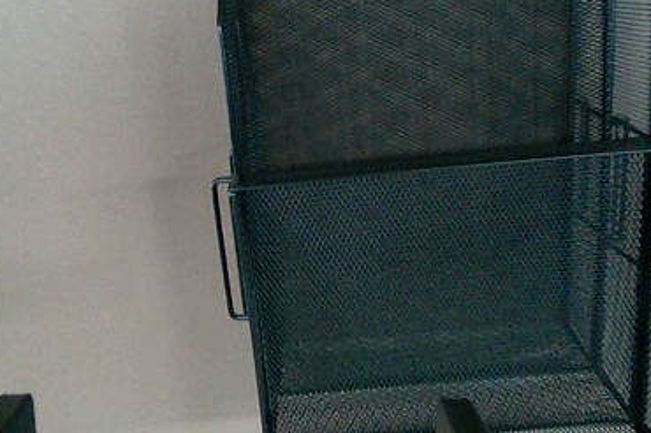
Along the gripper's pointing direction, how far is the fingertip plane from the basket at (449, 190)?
0.362 m.
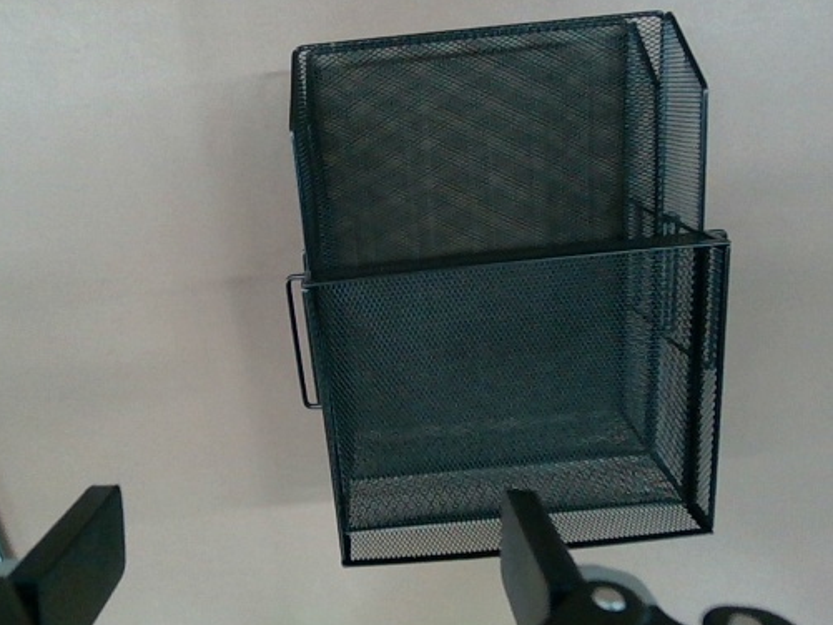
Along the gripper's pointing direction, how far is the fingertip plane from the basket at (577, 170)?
0.350 m.
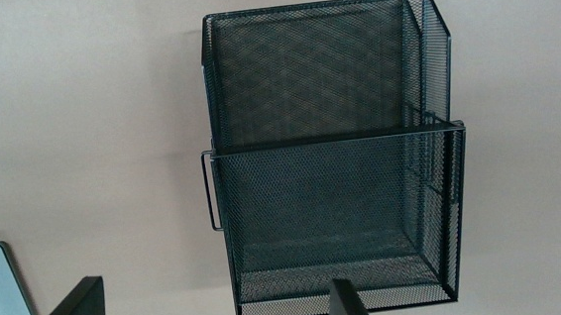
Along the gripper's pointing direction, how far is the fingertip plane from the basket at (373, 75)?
0.347 m.
